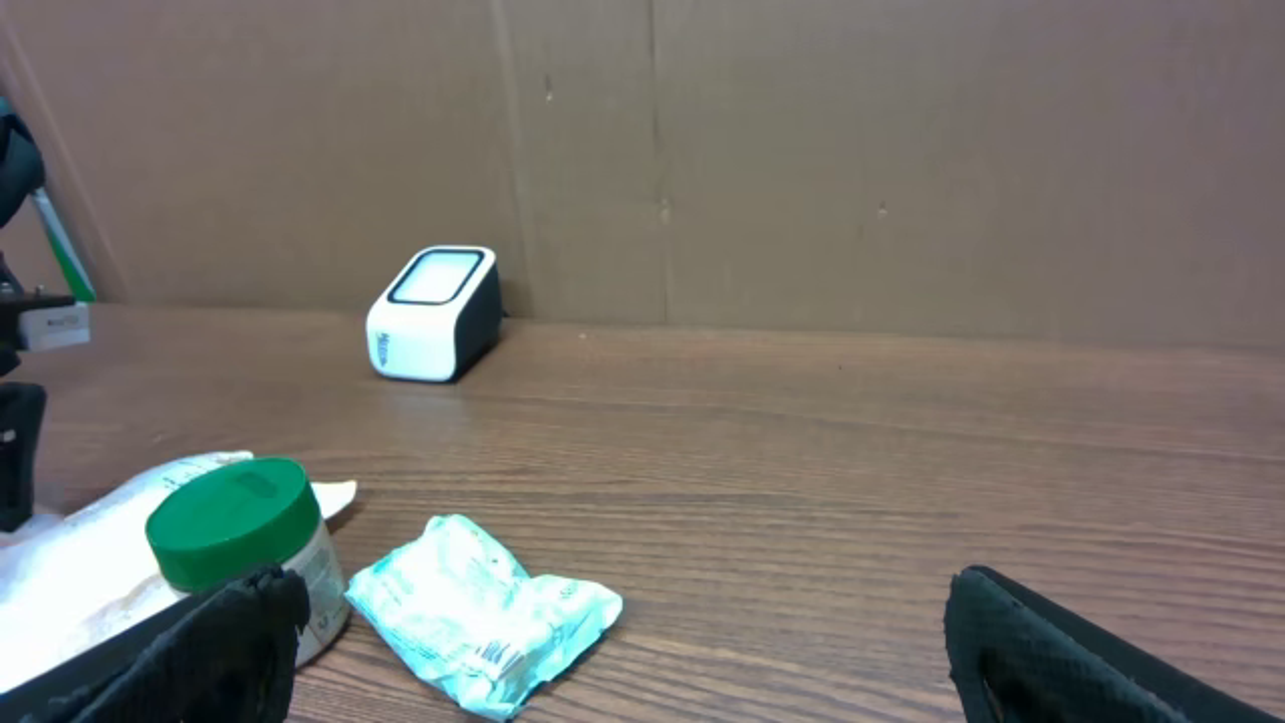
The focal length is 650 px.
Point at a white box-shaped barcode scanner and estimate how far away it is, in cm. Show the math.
Position in the image: (434, 318)
Edge pixels: (368, 313), (502, 313)
Size in pixels = 502 - 368 = 134 px
Physical size ≈ 12.0 cm
Distance = focal length · physical size / size in pixels = 650 · 12.0 / 134 = 58.2 cm
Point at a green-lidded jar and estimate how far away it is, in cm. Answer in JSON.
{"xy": [237, 523], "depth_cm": 27.8}
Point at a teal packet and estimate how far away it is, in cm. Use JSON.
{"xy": [488, 629], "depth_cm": 29.3}
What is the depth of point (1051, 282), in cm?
54.6
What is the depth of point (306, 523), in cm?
29.6
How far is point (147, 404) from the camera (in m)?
0.577
